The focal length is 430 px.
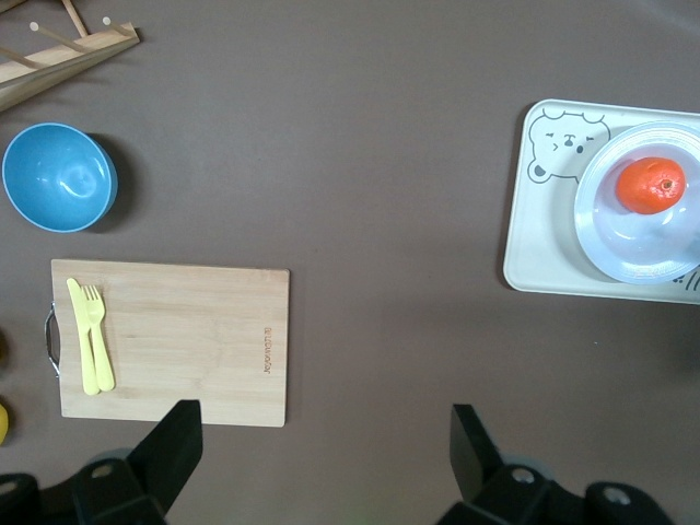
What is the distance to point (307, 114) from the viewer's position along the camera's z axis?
0.572m

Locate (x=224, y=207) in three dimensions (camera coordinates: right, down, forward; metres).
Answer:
(-0.179, -0.083, 0.590)

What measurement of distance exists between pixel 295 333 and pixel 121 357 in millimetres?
254

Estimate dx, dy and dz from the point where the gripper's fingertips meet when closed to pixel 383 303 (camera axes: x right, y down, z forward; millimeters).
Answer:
(54, -9, 455)

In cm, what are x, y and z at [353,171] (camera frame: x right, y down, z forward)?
(0.0, -13.3, 58.7)

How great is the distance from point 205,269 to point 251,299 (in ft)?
0.248

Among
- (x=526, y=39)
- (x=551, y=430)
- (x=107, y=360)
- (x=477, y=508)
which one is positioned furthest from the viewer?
(x=551, y=430)

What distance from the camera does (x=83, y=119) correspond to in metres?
0.566

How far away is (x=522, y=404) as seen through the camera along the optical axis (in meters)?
0.651

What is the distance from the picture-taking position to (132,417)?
62.8cm

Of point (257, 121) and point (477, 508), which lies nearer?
point (477, 508)

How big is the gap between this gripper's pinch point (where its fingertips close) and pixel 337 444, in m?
0.534

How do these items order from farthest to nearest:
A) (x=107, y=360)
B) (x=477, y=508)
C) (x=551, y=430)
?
(x=551, y=430), (x=107, y=360), (x=477, y=508)

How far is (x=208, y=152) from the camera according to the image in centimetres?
57.7

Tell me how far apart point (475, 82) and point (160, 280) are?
0.513 m

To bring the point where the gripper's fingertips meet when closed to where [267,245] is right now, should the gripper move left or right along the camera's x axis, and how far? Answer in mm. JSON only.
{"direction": "left", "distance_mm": 111}

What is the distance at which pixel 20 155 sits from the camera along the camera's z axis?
20.84 inches

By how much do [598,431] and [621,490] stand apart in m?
0.684

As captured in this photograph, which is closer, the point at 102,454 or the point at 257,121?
the point at 257,121

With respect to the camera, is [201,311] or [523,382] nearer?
[201,311]

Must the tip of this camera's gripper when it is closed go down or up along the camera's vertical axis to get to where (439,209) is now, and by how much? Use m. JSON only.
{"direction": "up", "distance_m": 0.144}

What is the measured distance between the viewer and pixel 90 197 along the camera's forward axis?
1.860 ft

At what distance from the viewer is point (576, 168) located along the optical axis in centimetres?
59.3

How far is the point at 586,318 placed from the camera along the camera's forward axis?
24.83 inches

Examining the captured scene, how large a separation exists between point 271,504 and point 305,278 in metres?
0.372

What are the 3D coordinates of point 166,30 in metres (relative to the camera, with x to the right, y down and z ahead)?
(-0.244, -0.310, 0.549)

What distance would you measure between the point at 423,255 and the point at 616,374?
35.6 centimetres
